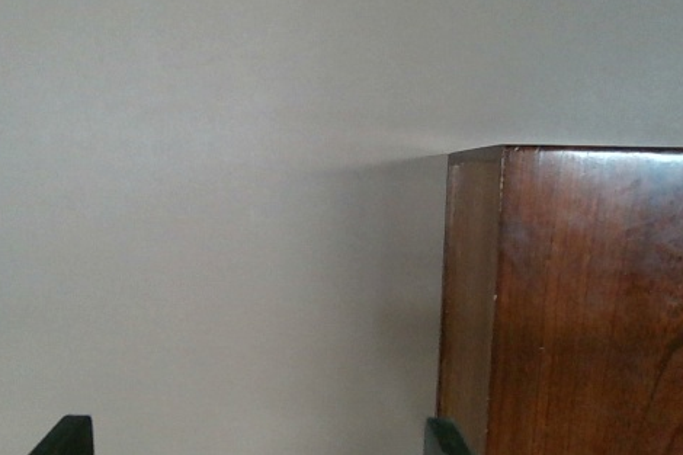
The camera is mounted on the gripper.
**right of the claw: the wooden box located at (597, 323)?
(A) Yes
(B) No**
A

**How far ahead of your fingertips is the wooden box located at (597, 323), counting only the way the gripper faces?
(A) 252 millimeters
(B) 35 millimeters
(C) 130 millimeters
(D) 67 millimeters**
A

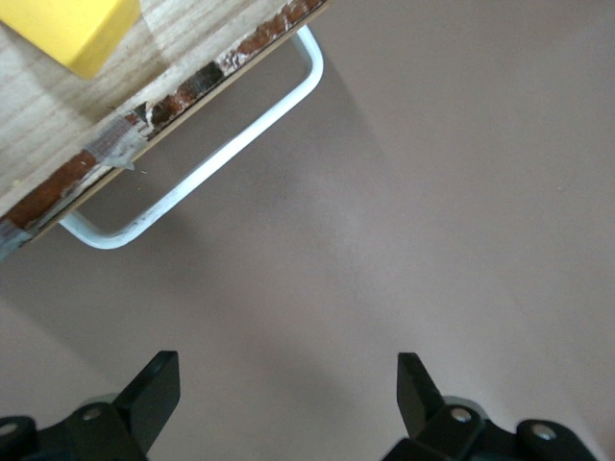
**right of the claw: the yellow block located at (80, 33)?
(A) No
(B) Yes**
A

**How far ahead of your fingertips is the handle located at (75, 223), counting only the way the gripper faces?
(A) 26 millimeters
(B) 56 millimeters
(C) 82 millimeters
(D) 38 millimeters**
D

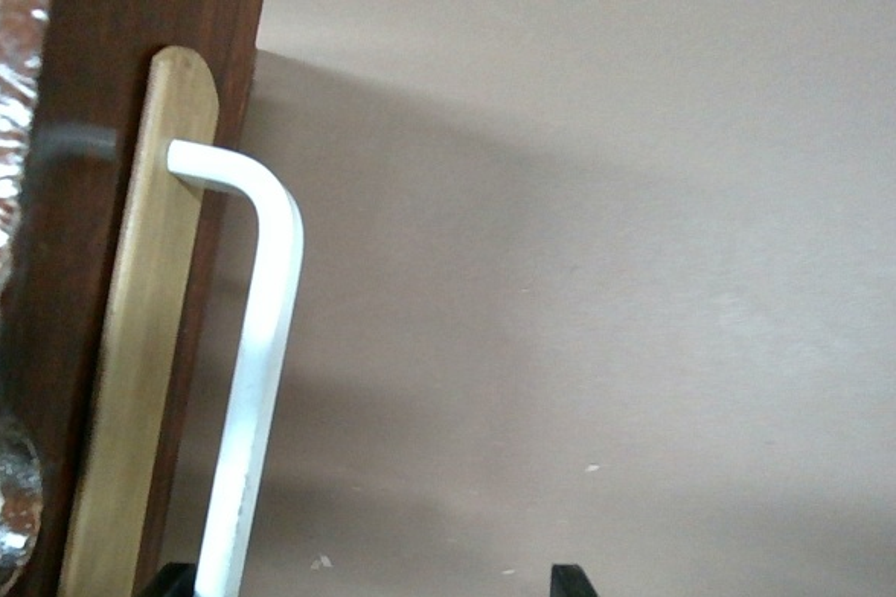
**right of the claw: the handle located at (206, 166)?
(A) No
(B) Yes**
A

